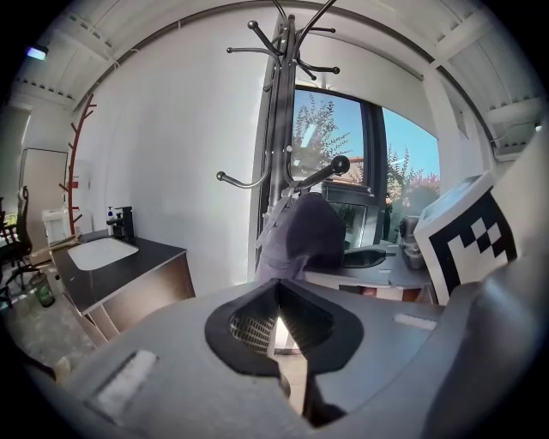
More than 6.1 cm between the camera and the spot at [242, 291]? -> Yes.
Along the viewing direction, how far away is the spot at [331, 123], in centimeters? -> 68.8 cm.
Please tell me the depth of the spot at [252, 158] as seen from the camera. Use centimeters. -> 45.8 cm.
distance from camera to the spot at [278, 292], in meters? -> 0.098 m.
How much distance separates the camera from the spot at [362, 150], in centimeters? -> 70.4 cm.
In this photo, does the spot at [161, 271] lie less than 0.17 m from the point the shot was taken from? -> No.
